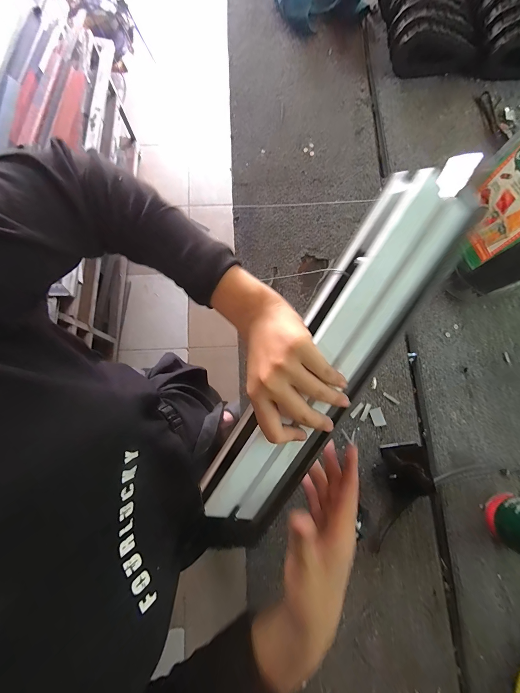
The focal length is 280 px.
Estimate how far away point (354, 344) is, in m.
0.240
